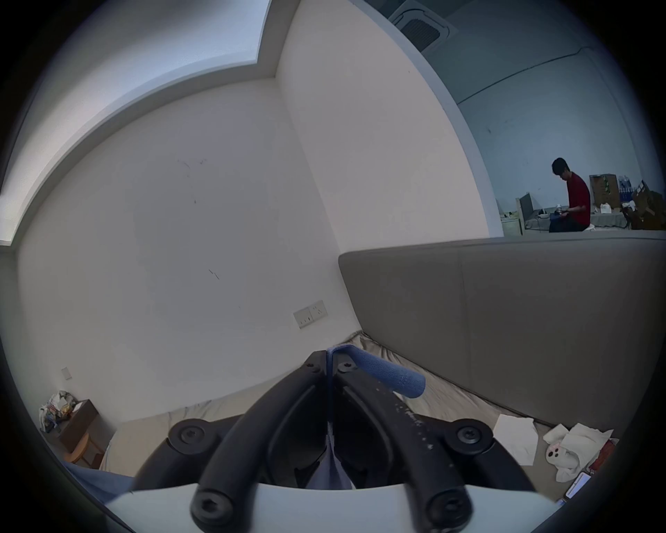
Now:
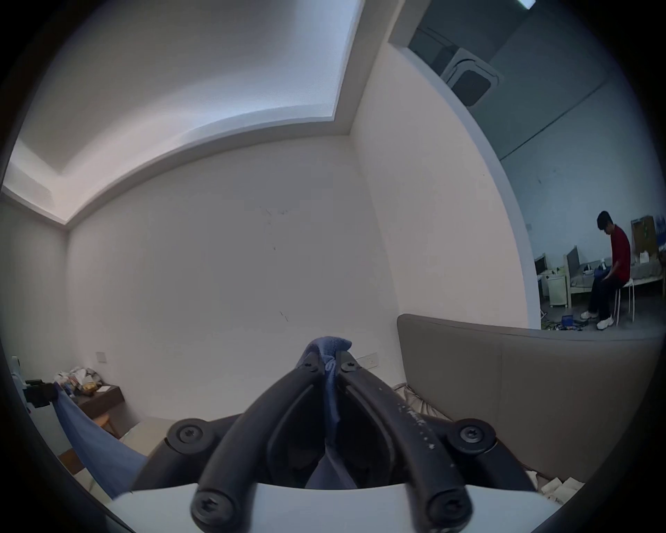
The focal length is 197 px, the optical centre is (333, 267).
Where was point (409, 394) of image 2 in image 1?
[366, 341]
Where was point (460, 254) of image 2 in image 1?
[394, 165]
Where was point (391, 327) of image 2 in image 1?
[332, 270]
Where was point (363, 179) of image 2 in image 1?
[288, 117]
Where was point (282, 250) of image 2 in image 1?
[202, 202]
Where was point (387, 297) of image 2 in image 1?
[325, 237]
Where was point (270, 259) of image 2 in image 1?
[191, 214]
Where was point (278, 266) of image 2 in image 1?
[200, 220]
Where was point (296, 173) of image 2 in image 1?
[215, 120]
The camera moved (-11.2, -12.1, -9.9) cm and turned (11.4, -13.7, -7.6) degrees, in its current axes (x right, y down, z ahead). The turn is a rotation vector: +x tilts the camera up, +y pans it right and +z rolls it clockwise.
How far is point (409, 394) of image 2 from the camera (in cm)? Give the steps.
Match in image 1: (366, 341)
Lens distortion: too large to triangulate
Depth by eye ≈ 96.1 cm
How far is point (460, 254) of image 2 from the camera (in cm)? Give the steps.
Match in image 1: (394, 165)
Lens distortion: too large to triangulate
Depth by eye ≈ 60.9 cm
